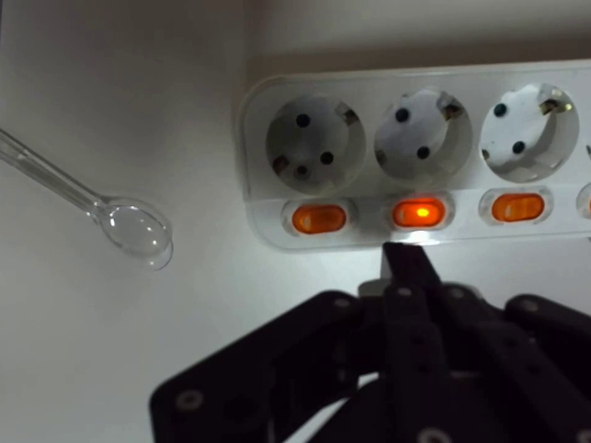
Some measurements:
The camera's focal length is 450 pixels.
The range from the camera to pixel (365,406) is 8.6cm.
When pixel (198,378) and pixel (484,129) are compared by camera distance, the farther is pixel (484,129).
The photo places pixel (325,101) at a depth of 18.1cm.
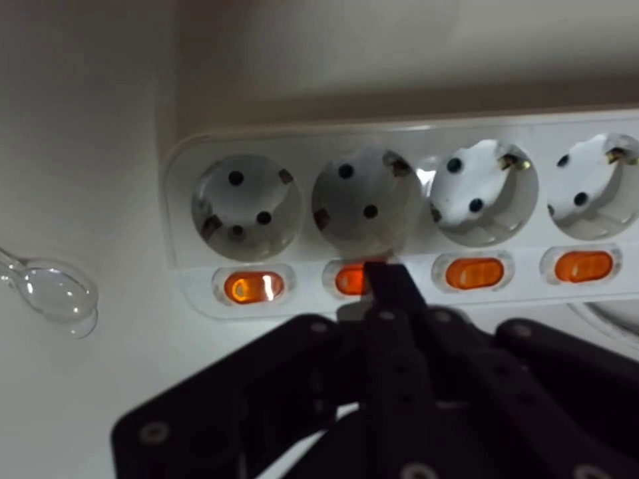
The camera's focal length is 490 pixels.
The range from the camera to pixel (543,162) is 17.8cm.
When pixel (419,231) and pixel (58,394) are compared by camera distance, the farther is pixel (58,394).
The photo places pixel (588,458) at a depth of 7.4cm.
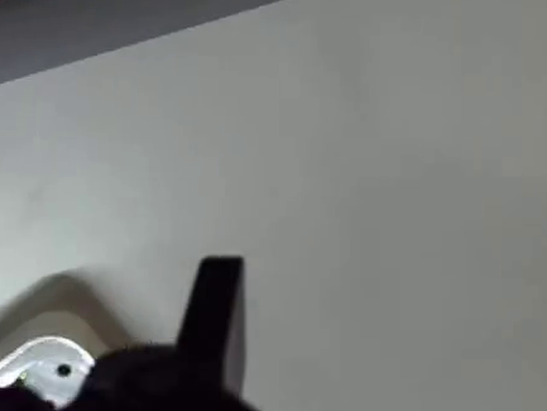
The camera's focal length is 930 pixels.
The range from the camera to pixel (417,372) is 49.3cm.
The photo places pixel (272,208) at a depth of 45.7cm.
